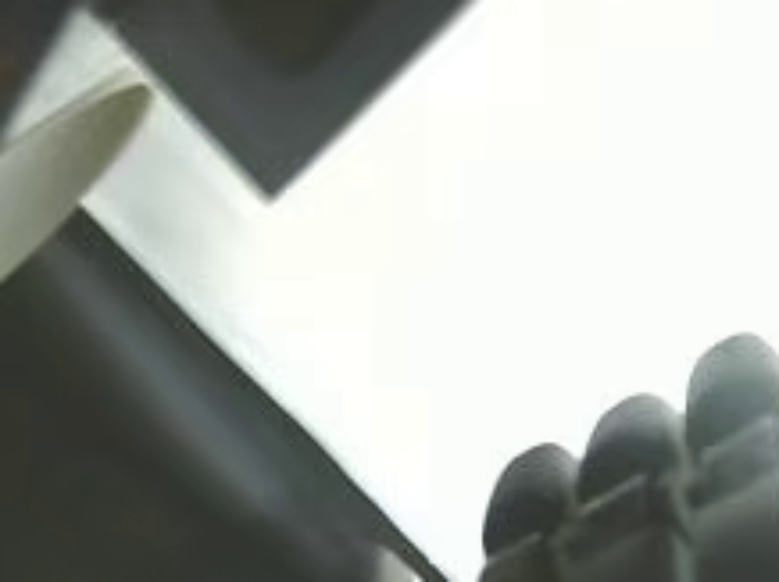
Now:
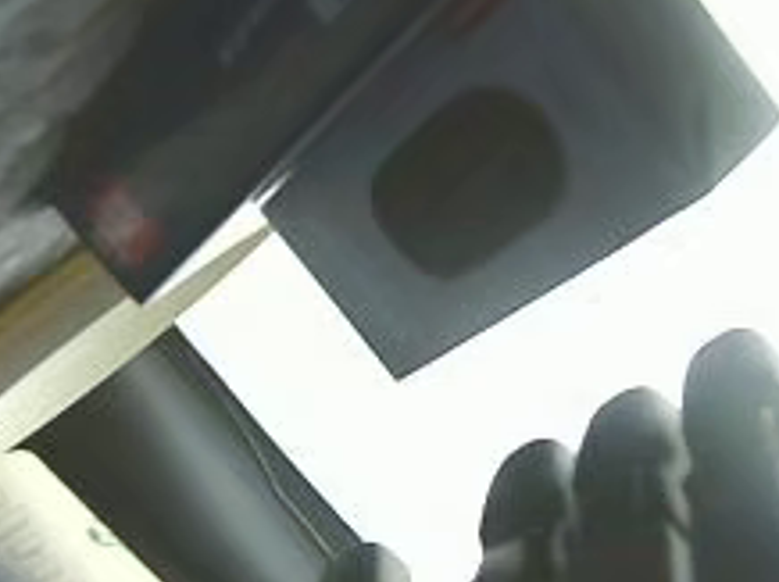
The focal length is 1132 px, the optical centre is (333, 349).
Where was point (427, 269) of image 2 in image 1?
[279, 71]
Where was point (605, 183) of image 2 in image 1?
out of view
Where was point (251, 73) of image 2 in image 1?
out of view
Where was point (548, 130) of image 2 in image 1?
out of view
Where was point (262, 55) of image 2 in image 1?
out of view
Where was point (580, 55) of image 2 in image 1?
out of view
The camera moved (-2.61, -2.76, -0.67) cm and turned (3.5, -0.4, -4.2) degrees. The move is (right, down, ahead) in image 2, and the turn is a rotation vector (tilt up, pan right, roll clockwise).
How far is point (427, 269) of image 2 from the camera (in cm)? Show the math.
Same point in image 1: (279, 71)
Lens distortion: small
Corrected for the turn = (279, 71) rotated by (-3.5, 0.4, 4.2) degrees = (305, 140)
Disparity in y = 140 - 269 = -129 px
Pixels from centre = 140 - 349 = -209 px
Depth = (focal length * move down - pixels from centre * move ahead) / disparity = (1132 * (-2.76) - (-209) * (-0.67)) / (-129) = (-3124.32 - 140.03) / (-129) = -3264.35 / (-129) = 25.3 cm
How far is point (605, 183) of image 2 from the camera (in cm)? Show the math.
Same point in image 1: out of view, so can't triangulate
Depth by eye ≈ 20.9 cm
